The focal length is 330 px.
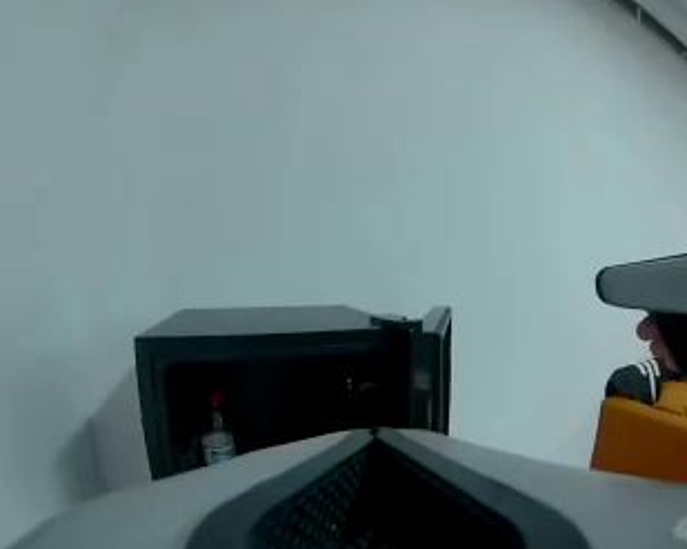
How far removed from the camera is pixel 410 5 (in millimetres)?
893

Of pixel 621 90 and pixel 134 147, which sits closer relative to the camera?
pixel 134 147

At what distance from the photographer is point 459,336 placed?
0.950 metres

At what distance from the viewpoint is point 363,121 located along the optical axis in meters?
0.859

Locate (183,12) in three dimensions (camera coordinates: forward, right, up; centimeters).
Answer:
(72.0, -43.6, 70.2)

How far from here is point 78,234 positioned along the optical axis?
66.3 centimetres

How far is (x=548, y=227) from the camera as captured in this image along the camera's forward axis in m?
1.033

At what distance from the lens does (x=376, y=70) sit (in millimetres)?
867

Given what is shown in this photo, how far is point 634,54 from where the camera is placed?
1.223 meters

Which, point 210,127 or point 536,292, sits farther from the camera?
point 536,292

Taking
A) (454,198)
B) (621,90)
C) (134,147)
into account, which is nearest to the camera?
(134,147)

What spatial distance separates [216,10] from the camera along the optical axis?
2.441 feet

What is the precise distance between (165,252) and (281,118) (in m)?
0.435

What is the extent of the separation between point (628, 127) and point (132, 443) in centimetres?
218.6

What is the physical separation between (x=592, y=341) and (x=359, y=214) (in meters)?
1.061

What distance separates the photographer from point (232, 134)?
0.774 meters

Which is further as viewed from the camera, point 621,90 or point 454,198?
point 621,90

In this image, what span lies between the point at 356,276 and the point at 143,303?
52.8 centimetres

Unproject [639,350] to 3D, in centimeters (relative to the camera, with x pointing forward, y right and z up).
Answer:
(122.5, 137.1, -35.6)

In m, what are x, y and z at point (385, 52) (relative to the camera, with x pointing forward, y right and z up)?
(0.873, 0.119, 0.654)

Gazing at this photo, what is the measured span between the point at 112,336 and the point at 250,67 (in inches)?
29.59

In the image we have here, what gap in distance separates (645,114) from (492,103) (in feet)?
3.548

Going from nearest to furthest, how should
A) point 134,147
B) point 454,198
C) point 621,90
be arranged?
point 134,147
point 454,198
point 621,90
